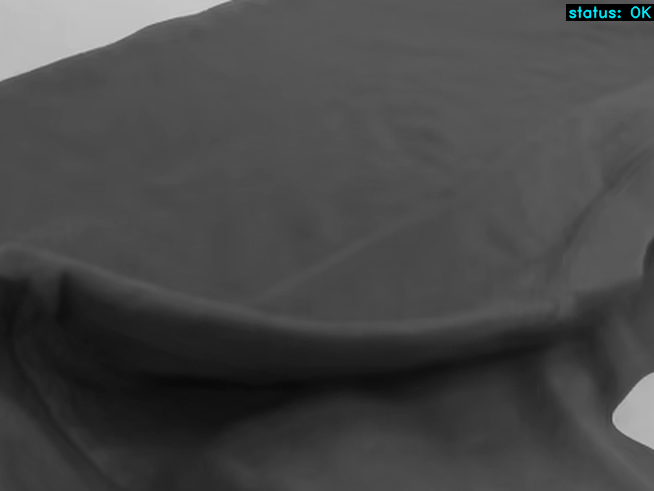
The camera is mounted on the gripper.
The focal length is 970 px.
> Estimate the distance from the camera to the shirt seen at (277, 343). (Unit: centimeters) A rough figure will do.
30 cm.
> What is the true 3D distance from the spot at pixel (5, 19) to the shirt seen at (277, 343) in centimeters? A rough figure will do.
About 39 cm.
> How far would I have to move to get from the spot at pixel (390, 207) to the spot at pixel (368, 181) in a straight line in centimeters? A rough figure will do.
Roughly 2 cm in a straight line.
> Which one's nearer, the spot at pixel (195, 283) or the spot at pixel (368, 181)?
The spot at pixel (195, 283) is closest.
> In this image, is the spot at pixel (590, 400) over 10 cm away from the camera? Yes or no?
Yes.
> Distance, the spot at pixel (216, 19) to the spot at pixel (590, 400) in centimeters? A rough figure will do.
They're about 37 cm apart.
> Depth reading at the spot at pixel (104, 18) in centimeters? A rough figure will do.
I'd say 60 cm.
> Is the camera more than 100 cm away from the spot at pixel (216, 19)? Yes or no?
No.
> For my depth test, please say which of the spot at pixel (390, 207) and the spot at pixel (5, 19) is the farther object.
The spot at pixel (5, 19), by depth.
